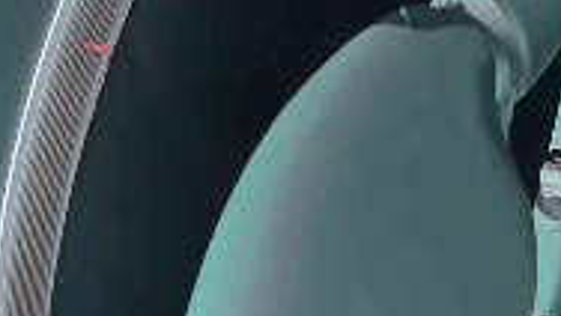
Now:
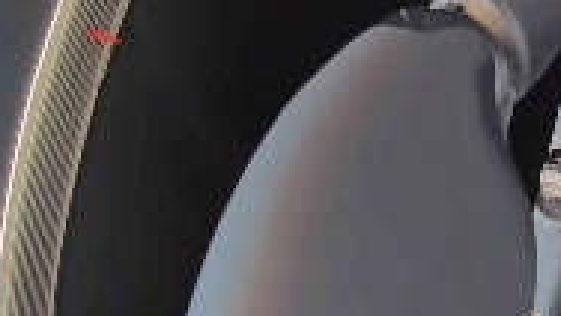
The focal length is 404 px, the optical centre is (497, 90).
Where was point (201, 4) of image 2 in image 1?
[198, 18]
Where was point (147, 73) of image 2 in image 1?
[145, 86]
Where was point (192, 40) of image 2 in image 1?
[189, 54]
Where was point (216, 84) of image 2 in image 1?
[212, 100]
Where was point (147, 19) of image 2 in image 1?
[145, 31]
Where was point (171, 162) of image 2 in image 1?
[167, 177]
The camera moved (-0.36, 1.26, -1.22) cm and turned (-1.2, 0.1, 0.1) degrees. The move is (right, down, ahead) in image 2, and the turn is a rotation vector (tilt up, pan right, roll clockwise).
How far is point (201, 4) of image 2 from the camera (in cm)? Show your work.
In image 1: (198, 18)
Lens distortion: too large to triangulate
Estimated depth ≈ 91.8 cm
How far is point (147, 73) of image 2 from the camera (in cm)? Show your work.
In image 1: (145, 86)
Lens distortion: too large to triangulate
Estimated depth ≈ 92.2 cm
